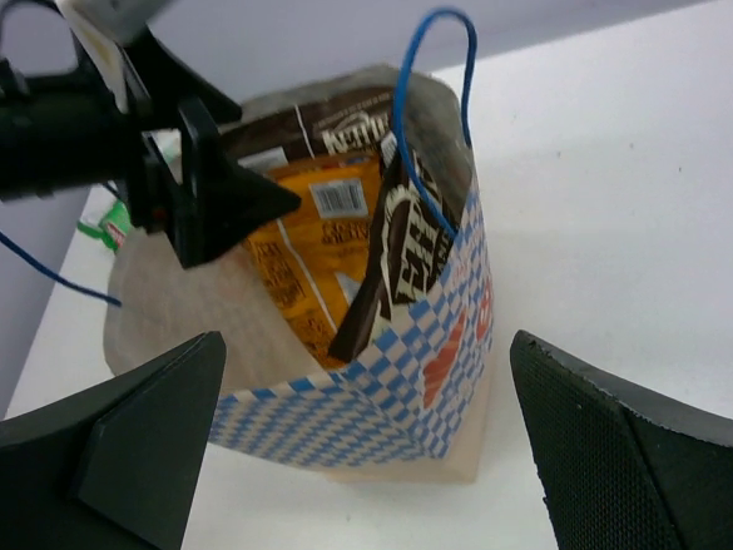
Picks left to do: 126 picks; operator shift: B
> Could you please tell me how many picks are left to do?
There are 126 picks left to do.
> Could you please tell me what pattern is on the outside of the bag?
The outside of the bag has a blue and white checked pattern.
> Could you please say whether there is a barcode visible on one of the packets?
Yes, a barcode is visible on one of the packets.
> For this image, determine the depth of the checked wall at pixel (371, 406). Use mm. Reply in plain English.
The depth of the checked wall at pixel (371, 406) is 278 mm.
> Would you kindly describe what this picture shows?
A checked bag with blue string handles stands open on a white surface with orange and dark brown packets inside, while black gripper parts show at the edges of the view.
